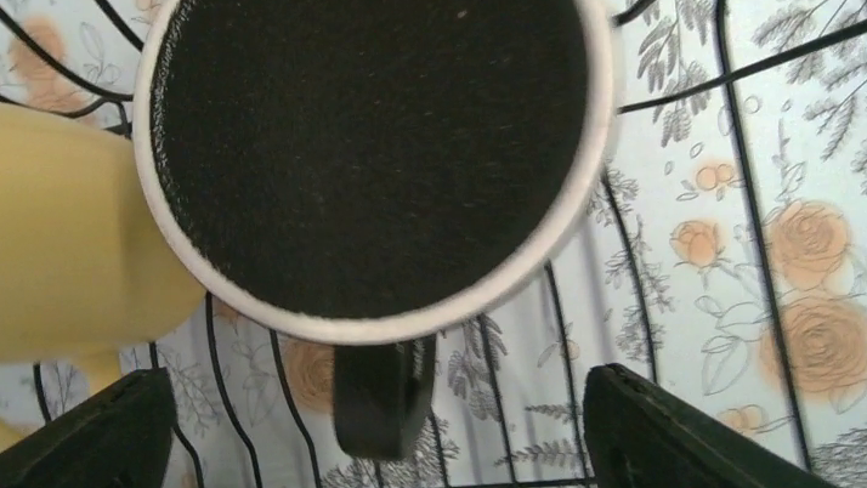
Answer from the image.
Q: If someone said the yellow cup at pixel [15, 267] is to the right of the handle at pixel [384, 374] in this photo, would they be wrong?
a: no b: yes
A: b
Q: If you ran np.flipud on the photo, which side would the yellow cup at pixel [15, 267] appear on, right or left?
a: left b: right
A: a
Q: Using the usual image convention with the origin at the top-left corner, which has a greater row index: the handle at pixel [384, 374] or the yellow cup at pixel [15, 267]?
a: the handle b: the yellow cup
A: a
